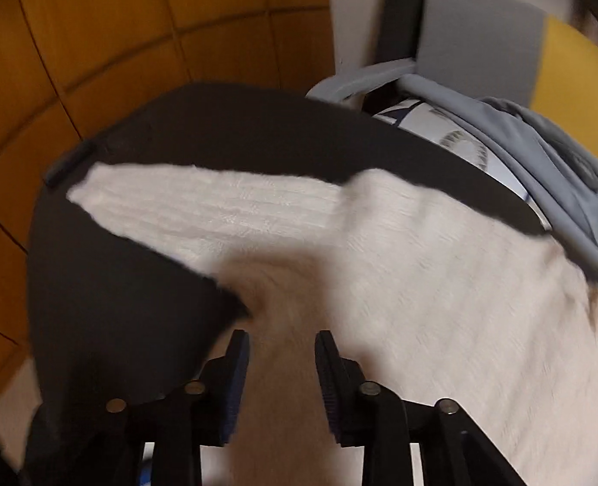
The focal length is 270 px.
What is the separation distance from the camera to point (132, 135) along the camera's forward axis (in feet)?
1.434

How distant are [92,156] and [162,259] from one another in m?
0.422

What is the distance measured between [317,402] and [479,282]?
0.474 feet

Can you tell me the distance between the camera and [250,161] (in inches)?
11.99

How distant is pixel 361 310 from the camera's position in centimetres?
16.0

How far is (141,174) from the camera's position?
0.304 m

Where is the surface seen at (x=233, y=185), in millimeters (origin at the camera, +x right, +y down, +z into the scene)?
(-65, -59, 259)

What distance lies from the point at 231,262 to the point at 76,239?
0.817ft

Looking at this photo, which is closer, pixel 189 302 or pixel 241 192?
pixel 189 302

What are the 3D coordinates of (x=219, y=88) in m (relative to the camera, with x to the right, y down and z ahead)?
(-0.178, -0.369, 0.528)

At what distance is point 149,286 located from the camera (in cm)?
20.5

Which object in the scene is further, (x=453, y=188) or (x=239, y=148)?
(x=239, y=148)

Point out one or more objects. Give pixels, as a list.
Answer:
- wooden wall (64, 73)

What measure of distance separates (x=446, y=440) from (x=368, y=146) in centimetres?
30.9

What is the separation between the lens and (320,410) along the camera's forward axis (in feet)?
0.412

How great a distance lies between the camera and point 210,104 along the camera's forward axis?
1.509 ft

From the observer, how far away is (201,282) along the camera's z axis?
8.09 inches
